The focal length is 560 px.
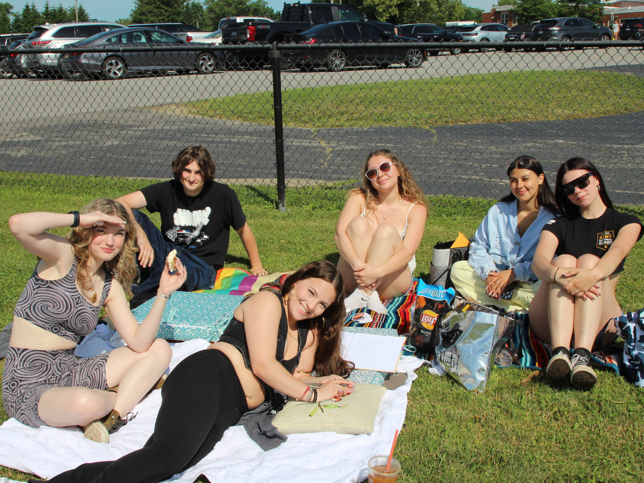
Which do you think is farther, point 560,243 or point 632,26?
point 632,26

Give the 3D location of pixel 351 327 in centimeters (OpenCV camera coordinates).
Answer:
(20, 58, 375)

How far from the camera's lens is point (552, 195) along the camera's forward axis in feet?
13.1

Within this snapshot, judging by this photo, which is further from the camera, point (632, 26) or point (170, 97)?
point (632, 26)

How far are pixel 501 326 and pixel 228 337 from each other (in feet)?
5.37

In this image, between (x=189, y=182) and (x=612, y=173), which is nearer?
(x=189, y=182)

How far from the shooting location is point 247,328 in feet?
8.92

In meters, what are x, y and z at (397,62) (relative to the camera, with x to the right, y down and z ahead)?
(1.84, -4.35, 13.56)

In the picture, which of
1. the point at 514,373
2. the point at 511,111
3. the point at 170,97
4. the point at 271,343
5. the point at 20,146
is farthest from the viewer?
the point at 170,97

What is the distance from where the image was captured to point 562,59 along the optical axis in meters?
21.4

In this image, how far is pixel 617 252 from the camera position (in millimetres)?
3236

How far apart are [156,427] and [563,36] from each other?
3117 centimetres

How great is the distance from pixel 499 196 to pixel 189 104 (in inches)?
369

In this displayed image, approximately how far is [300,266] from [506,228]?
6.34 feet

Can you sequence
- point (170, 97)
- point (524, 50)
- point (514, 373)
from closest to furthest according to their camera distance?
point (514, 373)
point (524, 50)
point (170, 97)

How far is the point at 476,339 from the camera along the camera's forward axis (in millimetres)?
3210

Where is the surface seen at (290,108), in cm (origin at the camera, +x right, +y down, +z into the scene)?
(-73, -315, 1328)

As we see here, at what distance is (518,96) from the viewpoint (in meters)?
13.1

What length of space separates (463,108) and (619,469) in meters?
11.4

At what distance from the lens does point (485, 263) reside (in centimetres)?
408

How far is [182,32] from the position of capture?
24158mm

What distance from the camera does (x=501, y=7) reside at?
79.3m

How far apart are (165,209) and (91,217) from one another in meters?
1.88
